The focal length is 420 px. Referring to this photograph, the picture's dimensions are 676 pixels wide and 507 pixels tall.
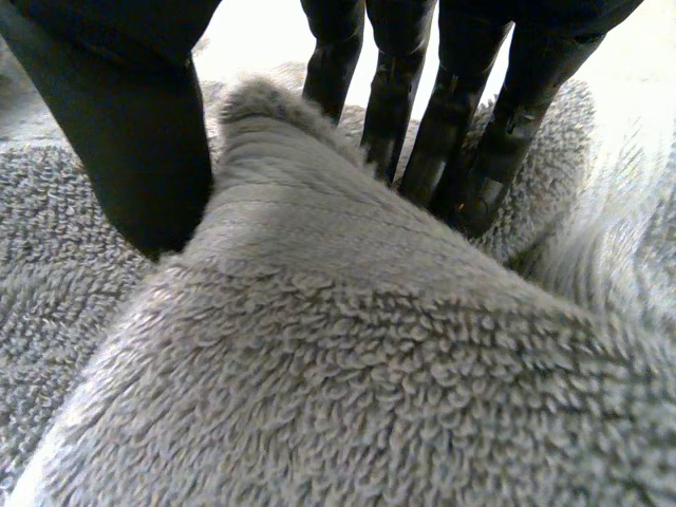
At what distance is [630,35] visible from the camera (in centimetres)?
56.1

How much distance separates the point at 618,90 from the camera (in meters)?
0.532

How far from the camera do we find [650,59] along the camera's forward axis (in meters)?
0.557
